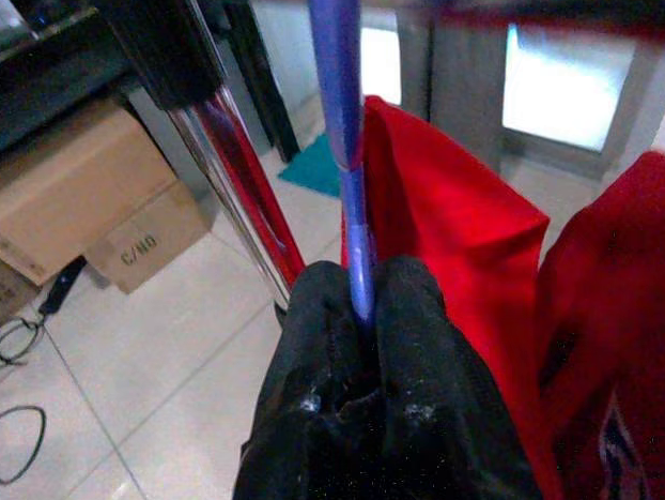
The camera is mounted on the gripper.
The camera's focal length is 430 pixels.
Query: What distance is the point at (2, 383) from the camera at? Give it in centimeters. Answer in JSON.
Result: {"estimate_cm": 116.1}
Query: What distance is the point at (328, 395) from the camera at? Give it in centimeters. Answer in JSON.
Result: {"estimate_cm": 6.1}
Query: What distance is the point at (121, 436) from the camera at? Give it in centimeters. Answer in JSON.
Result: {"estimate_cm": 98.2}
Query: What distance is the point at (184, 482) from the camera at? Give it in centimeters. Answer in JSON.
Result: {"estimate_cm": 88.8}
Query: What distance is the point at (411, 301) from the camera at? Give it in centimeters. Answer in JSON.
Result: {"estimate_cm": 7.2}
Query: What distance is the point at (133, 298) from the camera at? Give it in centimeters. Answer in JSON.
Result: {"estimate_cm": 123.3}
